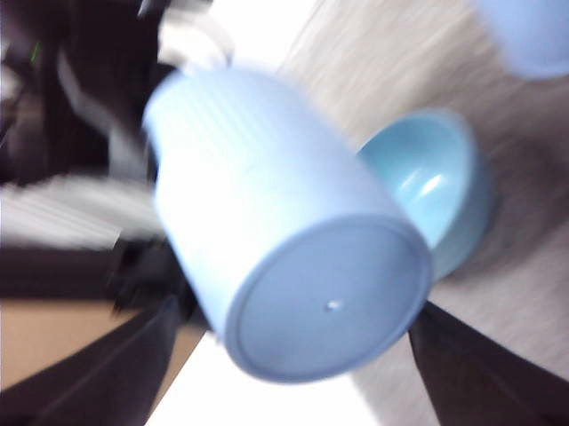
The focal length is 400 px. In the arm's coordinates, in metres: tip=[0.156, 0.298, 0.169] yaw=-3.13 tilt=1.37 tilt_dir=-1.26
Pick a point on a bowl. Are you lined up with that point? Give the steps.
Bowl: pixel (425, 157)
Where the gripper would land if it went straight down: (294, 307)
Offset right in the picture ≈ 0.008 m
Offset up in the picture ≈ 0.171 m
Picture right, in the arm's axes = (cos(yaw), sin(yaw)) = (cos(-3.13), sin(-3.13)) = (-1.000, -0.012)
Picture up, in the arm's axes = (-sin(yaw), cos(yaw)) = (0.012, -1.000)
Move = offset right × picture right + offset up × picture up = 0.008 × (-1.000, -0.012) + 0.171 × (0.012, -1.000) = (-0.006, -0.171) m
New position = tip + move = (0.156, 0.298) + (-0.006, -0.171) = (0.150, 0.127) m
Length of the move = √((-0.006)² + (-0.171)²) = 0.171 m
Lined up (within 0.02 m)? 0.171 ≥ 0.02, so no
